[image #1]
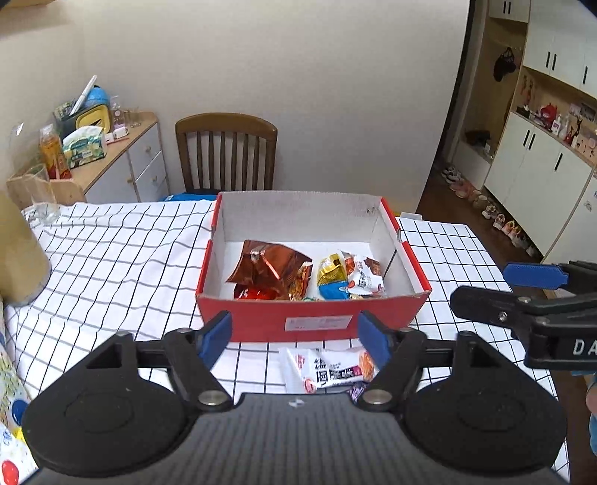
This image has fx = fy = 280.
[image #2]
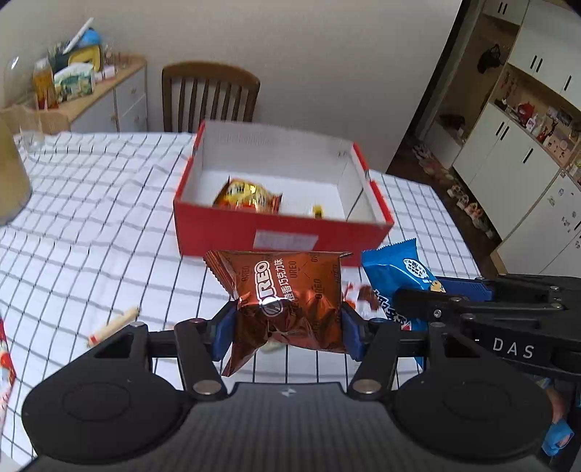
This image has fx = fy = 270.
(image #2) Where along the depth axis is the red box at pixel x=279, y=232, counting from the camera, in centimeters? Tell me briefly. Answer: Around 33.2 cm.
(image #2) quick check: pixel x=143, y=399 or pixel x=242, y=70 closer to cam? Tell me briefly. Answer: Pixel x=143, y=399, I think.
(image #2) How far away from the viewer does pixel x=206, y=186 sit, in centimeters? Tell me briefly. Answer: Approximately 46.5 cm.
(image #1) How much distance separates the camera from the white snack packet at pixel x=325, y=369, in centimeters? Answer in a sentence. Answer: The depth is 30.3 cm.
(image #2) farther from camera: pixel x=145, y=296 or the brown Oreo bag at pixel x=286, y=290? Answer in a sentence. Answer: Pixel x=145, y=296 is the more distant one.
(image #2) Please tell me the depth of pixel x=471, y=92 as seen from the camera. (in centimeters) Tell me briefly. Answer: 215.5 cm or so.
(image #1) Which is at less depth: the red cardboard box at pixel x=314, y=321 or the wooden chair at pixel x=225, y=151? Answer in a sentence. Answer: The red cardboard box is closer.
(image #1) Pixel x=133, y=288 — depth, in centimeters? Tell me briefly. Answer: Maybe 40.1 cm.
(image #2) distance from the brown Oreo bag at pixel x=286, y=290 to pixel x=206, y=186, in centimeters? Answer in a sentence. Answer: It comes to 38.3 cm.
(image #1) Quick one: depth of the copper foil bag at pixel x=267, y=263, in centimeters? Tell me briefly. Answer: Looks like 33.6 cm.
